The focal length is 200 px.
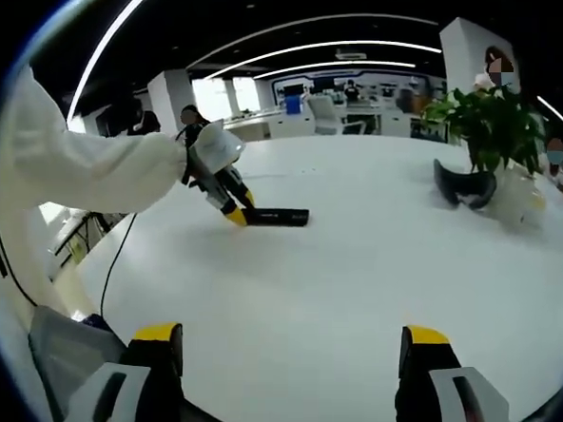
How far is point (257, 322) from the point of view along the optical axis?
21.4cm

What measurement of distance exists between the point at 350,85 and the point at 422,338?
5562 millimetres

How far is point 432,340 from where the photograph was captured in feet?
0.20

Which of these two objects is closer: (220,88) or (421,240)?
(421,240)

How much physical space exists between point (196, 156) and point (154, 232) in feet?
1.01

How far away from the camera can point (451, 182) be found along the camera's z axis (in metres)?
0.32

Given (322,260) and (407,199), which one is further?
(407,199)

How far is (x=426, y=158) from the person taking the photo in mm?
591

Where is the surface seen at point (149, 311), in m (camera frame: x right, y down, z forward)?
(-0.219, 0.156, 0.246)

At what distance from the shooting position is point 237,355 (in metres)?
0.18

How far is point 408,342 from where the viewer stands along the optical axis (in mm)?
67

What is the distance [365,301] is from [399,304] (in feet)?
0.15

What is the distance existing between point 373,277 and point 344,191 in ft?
0.83

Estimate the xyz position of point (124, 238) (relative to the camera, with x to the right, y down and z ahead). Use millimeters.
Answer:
(-483, 67, 472)

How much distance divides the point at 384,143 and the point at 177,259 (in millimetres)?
908

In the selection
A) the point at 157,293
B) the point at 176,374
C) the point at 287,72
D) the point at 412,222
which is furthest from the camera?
the point at 287,72

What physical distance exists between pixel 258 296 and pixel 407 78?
18.852 feet

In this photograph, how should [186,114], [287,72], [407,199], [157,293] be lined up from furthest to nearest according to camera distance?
[287,72], [186,114], [407,199], [157,293]

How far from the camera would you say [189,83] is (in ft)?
10.22

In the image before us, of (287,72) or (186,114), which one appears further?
(287,72)

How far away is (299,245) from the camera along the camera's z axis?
323 millimetres

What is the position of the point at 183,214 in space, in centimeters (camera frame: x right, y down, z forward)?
(-27.9, 0.4, 52.1)

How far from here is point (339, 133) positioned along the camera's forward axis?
1854 millimetres
